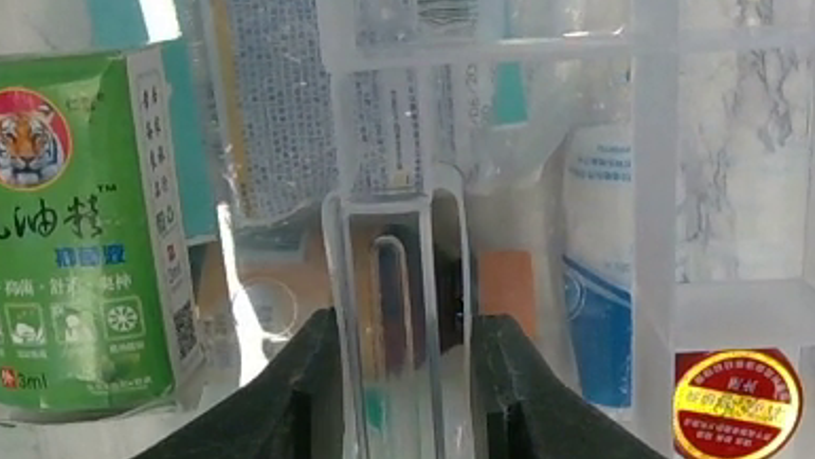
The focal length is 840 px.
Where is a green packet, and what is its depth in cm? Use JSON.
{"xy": [49, 144], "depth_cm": 12.2}
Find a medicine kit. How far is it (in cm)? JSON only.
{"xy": [246, 22], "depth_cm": 19.6}
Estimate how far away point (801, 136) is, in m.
0.246
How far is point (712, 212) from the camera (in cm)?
25.3
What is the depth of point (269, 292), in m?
0.218
